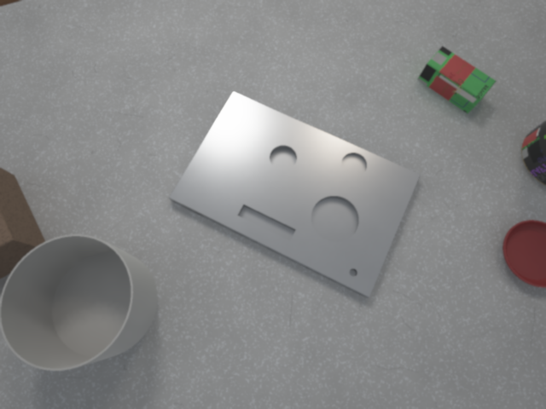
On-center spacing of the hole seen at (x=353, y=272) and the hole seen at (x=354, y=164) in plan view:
9.8 cm
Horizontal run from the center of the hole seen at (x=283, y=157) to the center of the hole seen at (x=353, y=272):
11.9 cm
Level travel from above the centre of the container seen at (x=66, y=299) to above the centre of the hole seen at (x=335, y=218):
20.7 cm
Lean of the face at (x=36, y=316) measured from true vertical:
2 deg
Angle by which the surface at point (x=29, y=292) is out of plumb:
1 deg
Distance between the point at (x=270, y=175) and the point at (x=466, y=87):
19.9 cm
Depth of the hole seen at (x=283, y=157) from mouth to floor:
0.7 cm
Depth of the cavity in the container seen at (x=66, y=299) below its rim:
5.9 cm
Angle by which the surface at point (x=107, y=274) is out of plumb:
90 deg
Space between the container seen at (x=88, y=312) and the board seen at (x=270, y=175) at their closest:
5.8 cm
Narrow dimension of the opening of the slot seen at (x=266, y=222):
1.1 cm
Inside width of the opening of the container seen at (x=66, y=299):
8.8 cm
